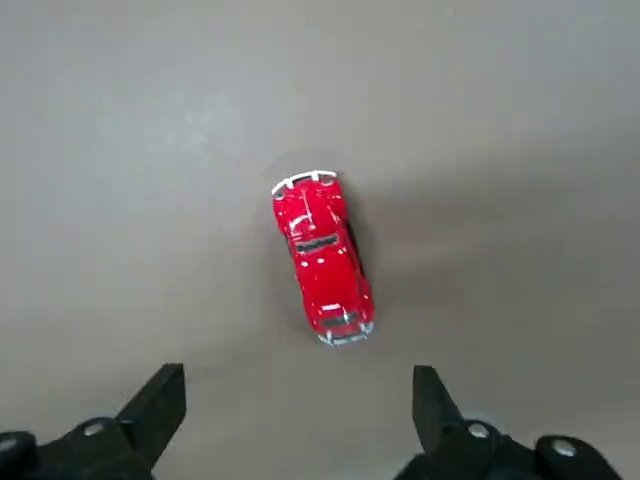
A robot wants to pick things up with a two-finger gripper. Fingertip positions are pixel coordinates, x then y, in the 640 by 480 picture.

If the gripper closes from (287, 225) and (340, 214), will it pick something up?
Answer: No

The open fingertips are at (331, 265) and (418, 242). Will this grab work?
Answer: No

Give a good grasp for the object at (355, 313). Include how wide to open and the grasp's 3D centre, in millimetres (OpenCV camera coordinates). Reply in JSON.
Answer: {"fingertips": [[283, 272], [374, 246]], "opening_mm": 63, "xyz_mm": [4, 9, 259]}

